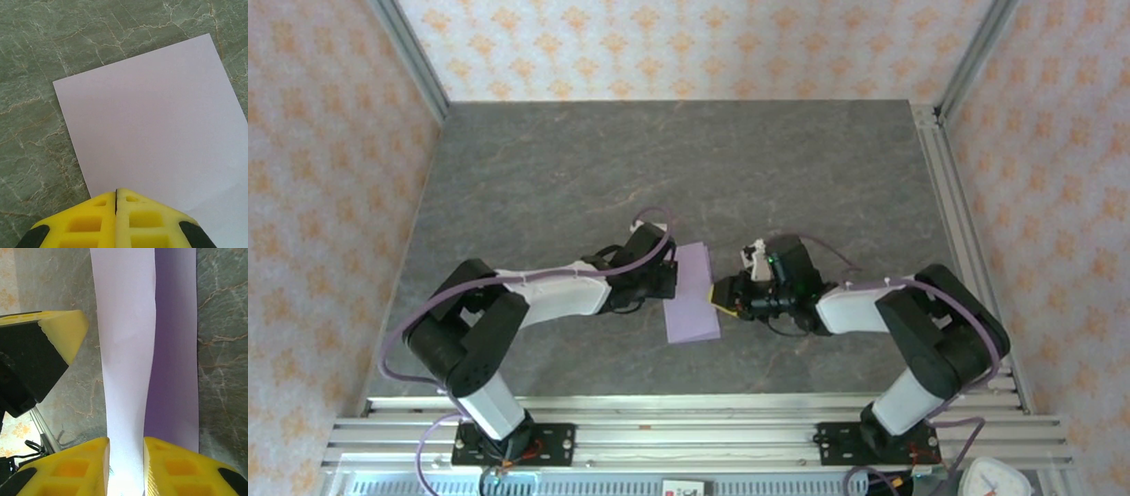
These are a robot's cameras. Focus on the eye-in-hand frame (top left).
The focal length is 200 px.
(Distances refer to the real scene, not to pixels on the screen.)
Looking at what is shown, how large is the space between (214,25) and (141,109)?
0.266 ft

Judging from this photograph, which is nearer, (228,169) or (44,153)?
(44,153)

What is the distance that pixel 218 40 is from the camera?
140 millimetres

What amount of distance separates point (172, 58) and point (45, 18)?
79 mm

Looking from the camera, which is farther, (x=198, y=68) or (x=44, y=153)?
(x=198, y=68)

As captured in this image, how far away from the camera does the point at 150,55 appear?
0.126 m

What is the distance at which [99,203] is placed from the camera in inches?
3.02

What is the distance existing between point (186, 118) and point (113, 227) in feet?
0.280

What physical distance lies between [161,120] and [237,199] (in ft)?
0.231

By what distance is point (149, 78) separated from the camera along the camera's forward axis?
0.124 m

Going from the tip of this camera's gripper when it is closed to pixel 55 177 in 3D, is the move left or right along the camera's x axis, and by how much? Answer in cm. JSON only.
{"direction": "left", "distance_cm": 3.3}

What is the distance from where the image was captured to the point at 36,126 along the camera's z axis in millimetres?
105

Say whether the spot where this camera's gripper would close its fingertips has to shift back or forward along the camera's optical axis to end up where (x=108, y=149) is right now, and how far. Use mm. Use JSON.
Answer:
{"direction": "forward", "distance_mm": 19}

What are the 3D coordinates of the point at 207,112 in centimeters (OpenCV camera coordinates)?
(5.3, -0.7, 13.1)

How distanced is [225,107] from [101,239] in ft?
0.382

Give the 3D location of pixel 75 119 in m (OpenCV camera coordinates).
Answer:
(-0.027, -0.003, 0.110)

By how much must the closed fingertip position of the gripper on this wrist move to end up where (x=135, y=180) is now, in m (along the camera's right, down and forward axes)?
(0.008, -0.003, 0.021)

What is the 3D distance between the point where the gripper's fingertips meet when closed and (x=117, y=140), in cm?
3.3

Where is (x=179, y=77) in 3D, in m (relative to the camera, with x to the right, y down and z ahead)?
(0.035, -0.029, 0.129)

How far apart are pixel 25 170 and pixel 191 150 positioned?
95mm

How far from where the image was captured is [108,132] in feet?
0.374

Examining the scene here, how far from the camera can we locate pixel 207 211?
4.86 inches

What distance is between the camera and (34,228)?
0.197ft

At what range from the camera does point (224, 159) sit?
0.131 m
